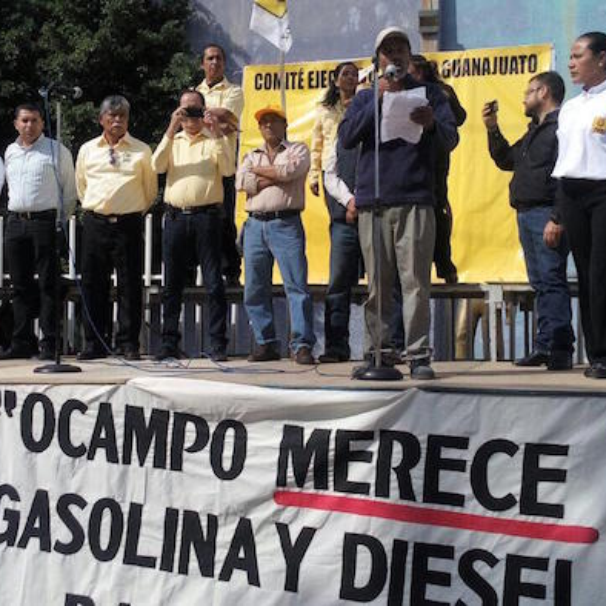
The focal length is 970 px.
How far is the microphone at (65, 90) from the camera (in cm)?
584.6
